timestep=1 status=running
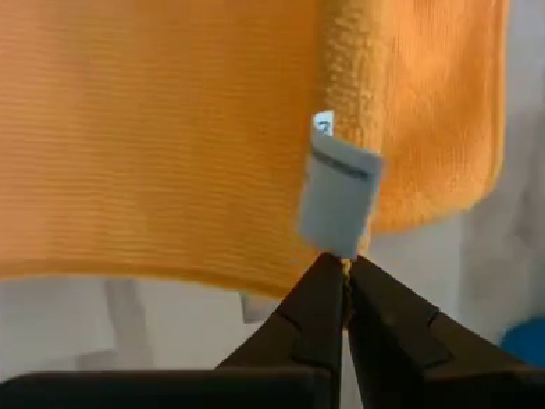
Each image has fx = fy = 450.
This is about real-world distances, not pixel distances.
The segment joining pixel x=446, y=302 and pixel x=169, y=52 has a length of 5.5 inches.
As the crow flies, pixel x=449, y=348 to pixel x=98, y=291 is 4.9 inches.
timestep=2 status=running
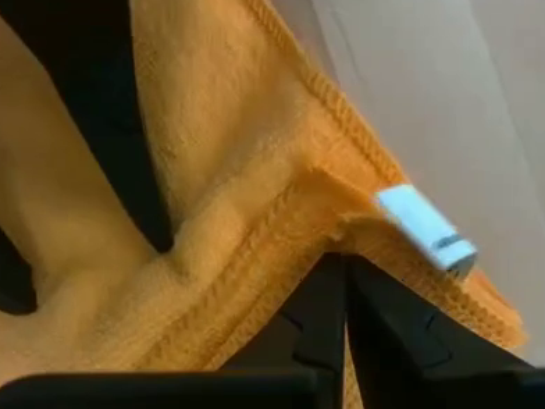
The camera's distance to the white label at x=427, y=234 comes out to 4.3 inches.
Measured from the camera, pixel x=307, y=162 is 4.9 inches away.
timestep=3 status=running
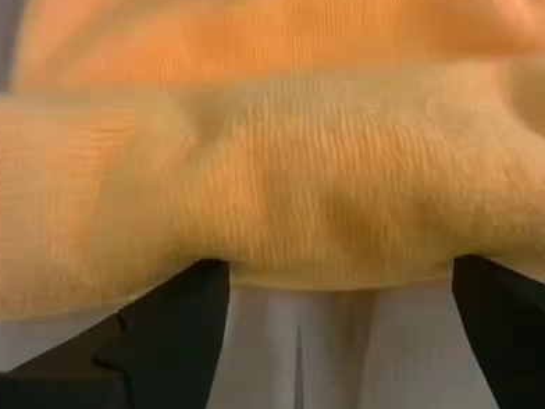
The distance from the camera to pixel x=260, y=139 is 4.2 inches.
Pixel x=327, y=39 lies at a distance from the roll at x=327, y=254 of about 2.9 inches.
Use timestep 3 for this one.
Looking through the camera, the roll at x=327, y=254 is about 4.1 inches away.
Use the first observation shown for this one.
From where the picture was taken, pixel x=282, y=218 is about 5.6 inches away.
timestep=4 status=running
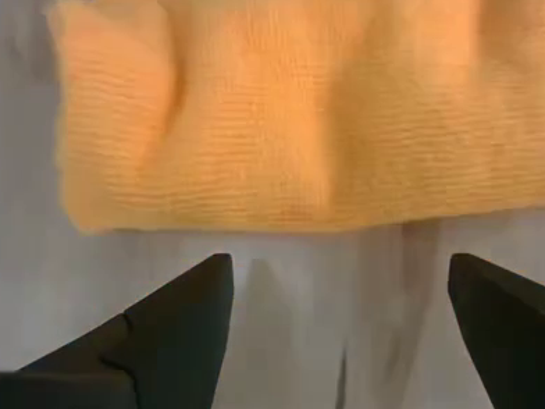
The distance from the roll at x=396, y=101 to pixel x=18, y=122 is 4.8 inches.
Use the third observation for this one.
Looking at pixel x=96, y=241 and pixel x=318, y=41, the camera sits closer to pixel x=96, y=241.
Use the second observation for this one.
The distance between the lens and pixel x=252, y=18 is 5.1 inches.
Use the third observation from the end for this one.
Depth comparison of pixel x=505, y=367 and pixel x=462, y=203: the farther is pixel x=462, y=203.
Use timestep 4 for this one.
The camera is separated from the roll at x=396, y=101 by 4.2 inches.
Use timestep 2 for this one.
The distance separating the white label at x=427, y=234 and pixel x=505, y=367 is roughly 2.2 inches.
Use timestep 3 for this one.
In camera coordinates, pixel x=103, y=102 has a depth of 4.9 inches.
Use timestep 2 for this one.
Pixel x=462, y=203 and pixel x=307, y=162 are 1.9 inches apart.
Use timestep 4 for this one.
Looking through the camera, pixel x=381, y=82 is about 4.3 inches away.
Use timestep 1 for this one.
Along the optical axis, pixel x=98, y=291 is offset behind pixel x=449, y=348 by 3.7 inches.
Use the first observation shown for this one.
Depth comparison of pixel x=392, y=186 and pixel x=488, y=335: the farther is pixel x=488, y=335.
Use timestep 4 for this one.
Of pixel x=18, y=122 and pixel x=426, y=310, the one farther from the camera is pixel x=18, y=122.
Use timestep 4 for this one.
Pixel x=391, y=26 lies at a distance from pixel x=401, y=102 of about 0.8 inches.
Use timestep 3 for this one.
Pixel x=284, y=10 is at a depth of 5.5 inches.
